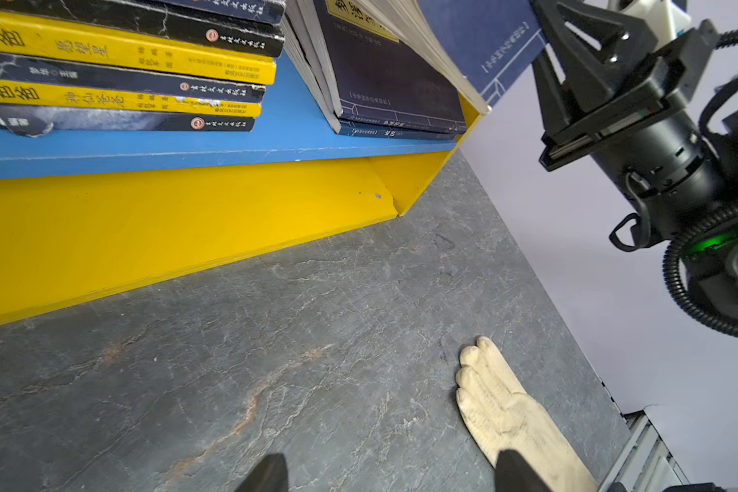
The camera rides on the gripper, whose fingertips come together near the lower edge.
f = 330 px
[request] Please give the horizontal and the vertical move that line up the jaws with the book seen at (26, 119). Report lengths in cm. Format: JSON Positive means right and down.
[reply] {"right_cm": -16.8, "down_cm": -8.5}
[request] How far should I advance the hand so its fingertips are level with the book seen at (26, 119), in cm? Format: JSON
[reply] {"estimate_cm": 11.1}
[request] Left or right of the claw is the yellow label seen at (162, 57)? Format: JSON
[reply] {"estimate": "left"}
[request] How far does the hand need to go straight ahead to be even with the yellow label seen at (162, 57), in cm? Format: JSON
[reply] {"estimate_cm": 13.4}
